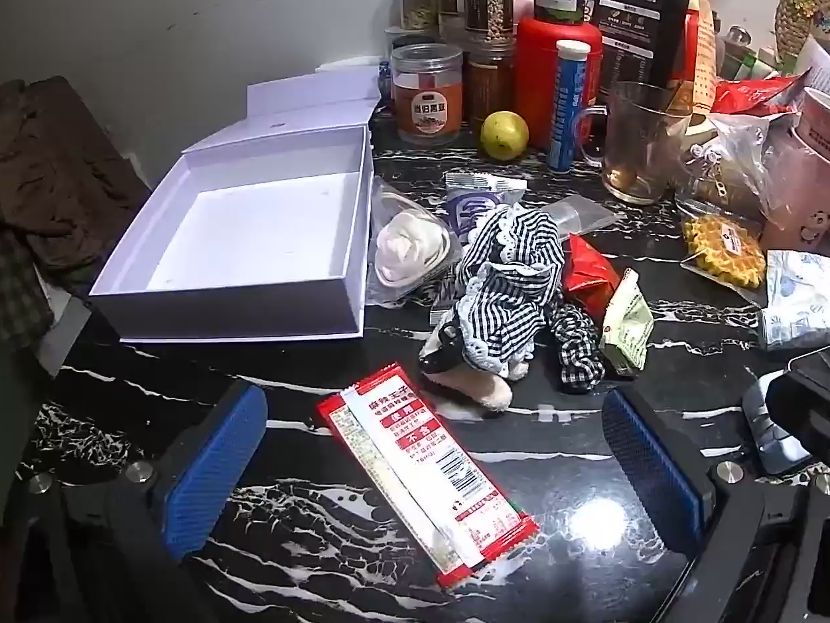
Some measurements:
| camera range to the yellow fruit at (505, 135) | 42 cm |
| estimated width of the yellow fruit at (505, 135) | 5 cm |
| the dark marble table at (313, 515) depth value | 19 cm |
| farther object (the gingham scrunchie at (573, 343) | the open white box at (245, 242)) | the open white box |
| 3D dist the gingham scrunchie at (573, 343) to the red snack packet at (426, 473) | 12 cm |
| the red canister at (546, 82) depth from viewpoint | 40 cm |
